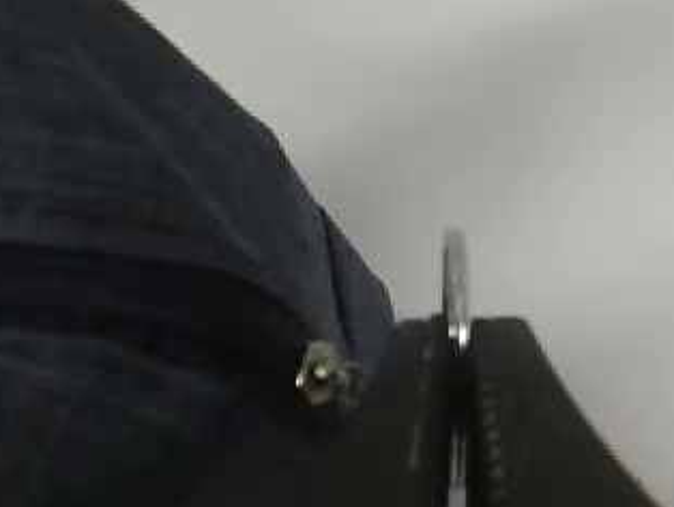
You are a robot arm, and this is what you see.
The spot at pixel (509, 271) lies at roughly 303 millimetres from the camera.
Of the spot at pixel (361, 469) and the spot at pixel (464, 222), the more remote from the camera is the spot at pixel (464, 222).
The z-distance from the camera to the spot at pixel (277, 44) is 373 millimetres.
